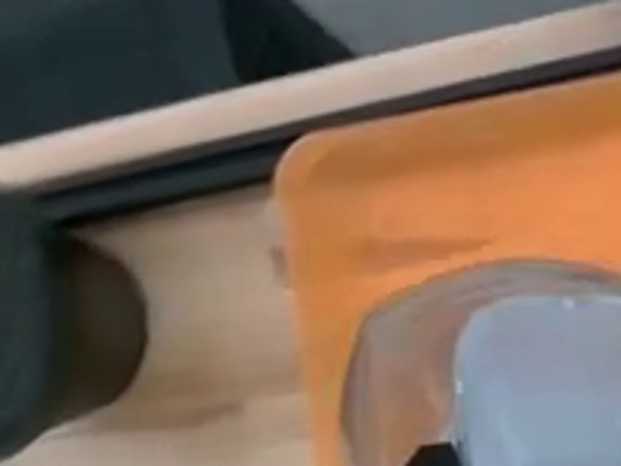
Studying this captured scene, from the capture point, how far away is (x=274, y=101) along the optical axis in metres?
0.462

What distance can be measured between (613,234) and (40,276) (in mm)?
230

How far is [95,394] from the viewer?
449mm

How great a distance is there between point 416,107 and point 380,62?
32mm

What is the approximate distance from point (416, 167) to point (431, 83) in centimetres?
3.8

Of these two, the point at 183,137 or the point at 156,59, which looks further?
the point at 156,59

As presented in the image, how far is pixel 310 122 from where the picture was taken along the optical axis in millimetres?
445

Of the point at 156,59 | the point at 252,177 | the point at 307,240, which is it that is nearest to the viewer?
the point at 307,240

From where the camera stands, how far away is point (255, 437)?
45.5 cm

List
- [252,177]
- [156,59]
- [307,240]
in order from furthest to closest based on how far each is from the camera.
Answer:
[156,59] > [252,177] > [307,240]

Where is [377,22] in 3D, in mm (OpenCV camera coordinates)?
(96, -283, 1373)

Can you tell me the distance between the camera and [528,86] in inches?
16.45

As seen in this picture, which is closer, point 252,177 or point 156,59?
point 252,177

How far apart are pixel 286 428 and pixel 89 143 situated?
0.538 ft

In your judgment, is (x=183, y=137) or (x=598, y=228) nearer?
(x=598, y=228)

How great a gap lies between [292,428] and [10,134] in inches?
23.40

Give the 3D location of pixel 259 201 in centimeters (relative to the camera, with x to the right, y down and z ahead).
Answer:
(-2.2, -1.4, 46.9)

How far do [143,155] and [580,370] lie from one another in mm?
391

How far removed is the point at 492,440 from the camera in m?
0.100

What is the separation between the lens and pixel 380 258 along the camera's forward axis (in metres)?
0.443

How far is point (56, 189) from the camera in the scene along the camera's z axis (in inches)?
19.08

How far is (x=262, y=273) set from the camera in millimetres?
464

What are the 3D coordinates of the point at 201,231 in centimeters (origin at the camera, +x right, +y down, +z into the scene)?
(-4.9, 0.0, 47.7)
